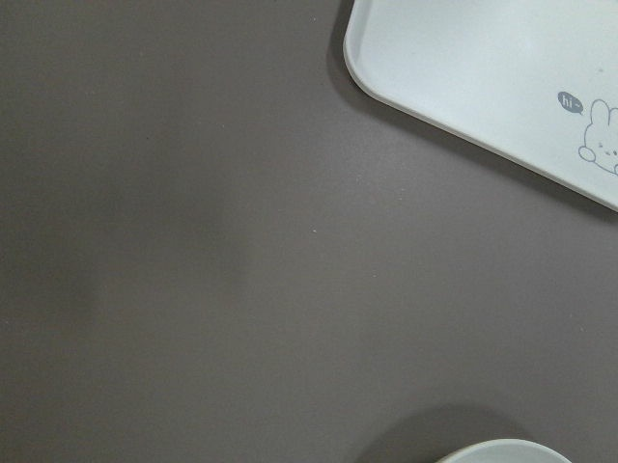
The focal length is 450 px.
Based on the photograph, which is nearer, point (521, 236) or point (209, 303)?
point (209, 303)

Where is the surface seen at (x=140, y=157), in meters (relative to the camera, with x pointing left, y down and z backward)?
(0.093, -0.042, -0.247)

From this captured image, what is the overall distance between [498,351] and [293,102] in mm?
218

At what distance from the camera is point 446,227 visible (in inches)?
12.20

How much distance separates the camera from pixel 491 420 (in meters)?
0.30

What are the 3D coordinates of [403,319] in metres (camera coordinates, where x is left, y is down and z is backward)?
(-0.060, 0.055, -0.287)

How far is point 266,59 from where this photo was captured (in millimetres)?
282

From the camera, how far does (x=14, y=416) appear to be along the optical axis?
0.21 metres

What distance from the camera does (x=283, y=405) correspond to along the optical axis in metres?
0.25

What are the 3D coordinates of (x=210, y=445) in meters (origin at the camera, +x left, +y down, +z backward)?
(0.052, 0.111, -0.237)

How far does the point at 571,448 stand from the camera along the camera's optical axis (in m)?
0.32

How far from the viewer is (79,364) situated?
0.728 feet

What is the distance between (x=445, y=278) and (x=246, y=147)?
0.16m

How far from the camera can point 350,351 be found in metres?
0.27

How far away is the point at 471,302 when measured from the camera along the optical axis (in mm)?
308

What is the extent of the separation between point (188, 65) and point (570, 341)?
12.88 inches

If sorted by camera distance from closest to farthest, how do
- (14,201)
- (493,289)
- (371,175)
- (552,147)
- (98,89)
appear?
(14,201), (98,89), (371,175), (493,289), (552,147)

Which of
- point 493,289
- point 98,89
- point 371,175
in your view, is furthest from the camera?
point 493,289

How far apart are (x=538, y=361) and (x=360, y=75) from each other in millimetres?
235

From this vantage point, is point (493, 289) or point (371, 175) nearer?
point (371, 175)

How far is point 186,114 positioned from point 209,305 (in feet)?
0.36

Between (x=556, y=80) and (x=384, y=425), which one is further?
(x=556, y=80)

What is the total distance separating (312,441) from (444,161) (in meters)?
0.20
